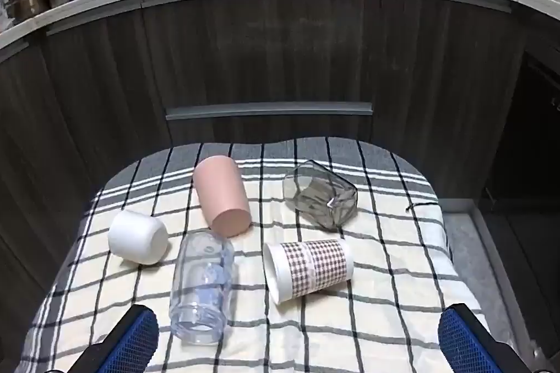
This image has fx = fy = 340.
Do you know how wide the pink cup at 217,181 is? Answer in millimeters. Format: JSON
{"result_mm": 65}
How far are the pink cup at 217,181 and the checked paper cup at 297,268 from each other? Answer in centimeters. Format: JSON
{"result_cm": 18.3}
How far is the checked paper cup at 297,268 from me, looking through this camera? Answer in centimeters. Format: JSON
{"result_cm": 35.3}
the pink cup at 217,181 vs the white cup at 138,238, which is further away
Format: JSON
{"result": "pink cup"}
